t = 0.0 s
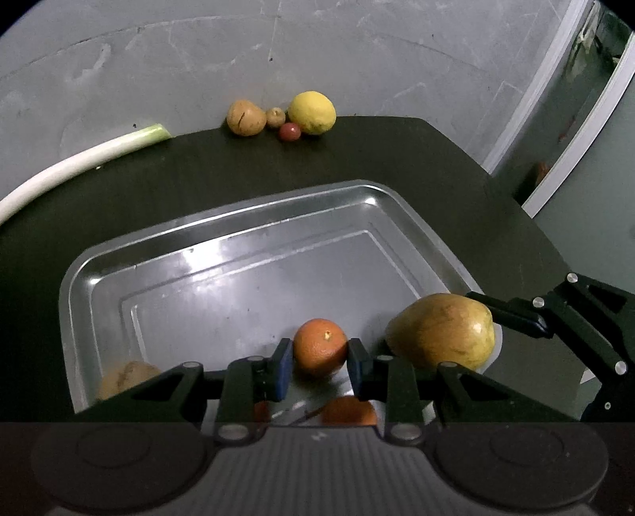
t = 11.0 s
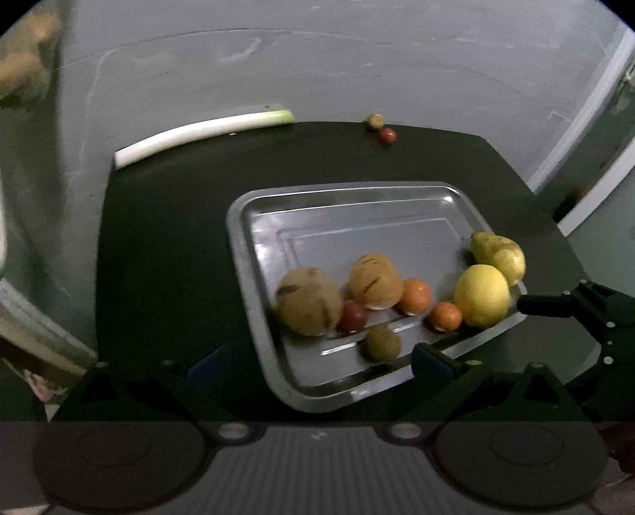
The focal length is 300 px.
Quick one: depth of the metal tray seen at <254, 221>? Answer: approx. 26.9 cm
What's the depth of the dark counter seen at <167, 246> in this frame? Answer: approx. 23.8 cm
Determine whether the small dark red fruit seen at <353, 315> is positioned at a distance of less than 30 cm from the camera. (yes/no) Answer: yes
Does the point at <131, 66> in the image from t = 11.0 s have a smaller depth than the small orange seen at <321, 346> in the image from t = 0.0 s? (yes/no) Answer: no
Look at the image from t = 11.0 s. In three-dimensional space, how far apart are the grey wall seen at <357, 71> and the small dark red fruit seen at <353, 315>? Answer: approx. 33.3 cm
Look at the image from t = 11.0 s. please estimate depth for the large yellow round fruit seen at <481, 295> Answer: approx. 23.0 cm
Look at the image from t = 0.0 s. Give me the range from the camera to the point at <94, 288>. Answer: approx. 16.3 cm
